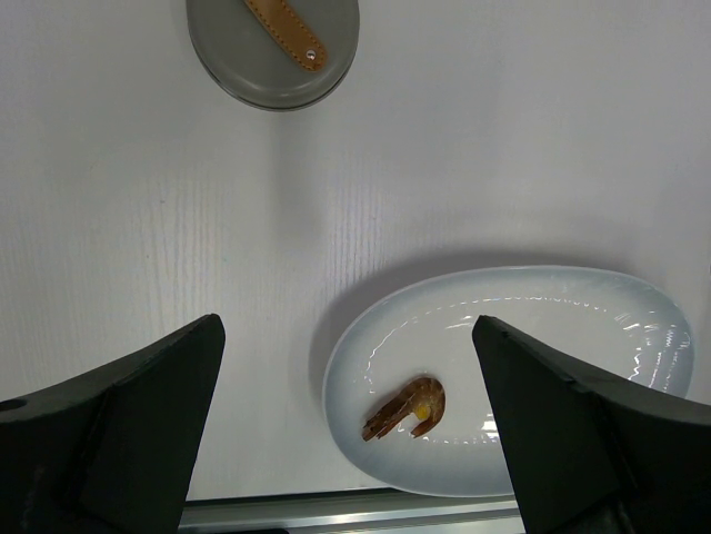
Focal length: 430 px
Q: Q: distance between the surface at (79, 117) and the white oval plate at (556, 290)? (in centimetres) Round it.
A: 36 centimetres
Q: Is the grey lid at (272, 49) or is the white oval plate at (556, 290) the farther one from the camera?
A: The white oval plate
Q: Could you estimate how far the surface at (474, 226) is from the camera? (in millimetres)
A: 337 millimetres
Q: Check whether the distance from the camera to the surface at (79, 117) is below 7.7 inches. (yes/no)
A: No
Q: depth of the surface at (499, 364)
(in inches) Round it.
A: 5 inches
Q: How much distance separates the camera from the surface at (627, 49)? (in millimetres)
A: 329 millimetres
